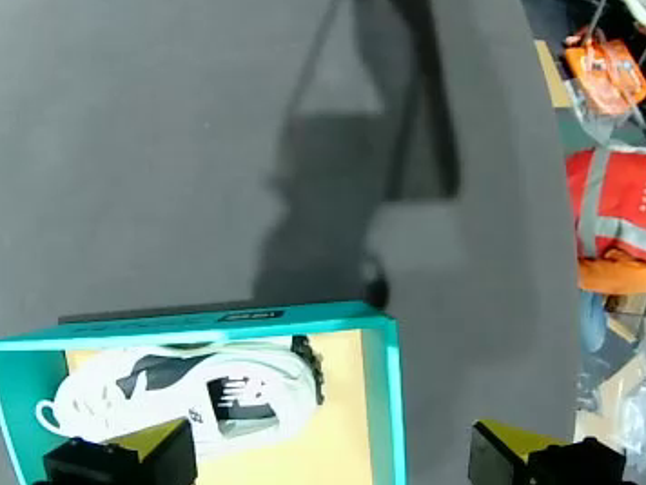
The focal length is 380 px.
the point at (46, 157) range from camera: 39.9 centimetres
less depth (the point at (585, 407) vs the point at (28, 296)): the point at (28, 296)
d(the point at (409, 91), the point at (46, 157)): 46.2 centimetres
est. distance the point at (643, 416) to the point at (628, 35): 180.6 centimetres
range to the point at (643, 416): 113.8 centimetres
distance the point at (28, 296) to the point at (585, 407): 171.0 centimetres
depth at the point at (628, 35): 120.2 centimetres
the point at (409, 91) depth value: 41.7 centimetres
